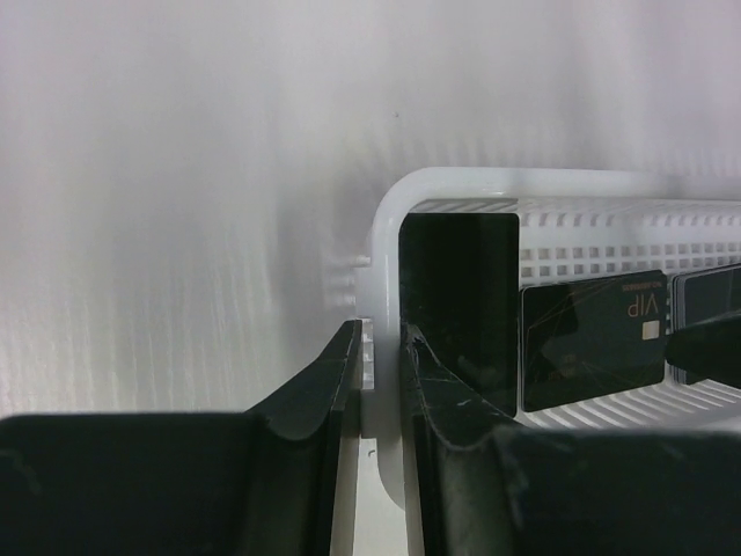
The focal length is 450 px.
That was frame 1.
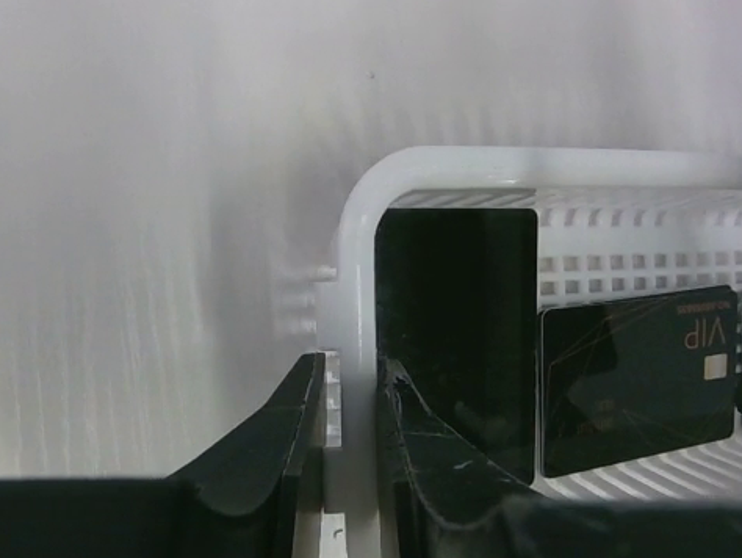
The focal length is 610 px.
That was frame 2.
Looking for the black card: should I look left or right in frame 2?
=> Right.
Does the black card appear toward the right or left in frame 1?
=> Right.
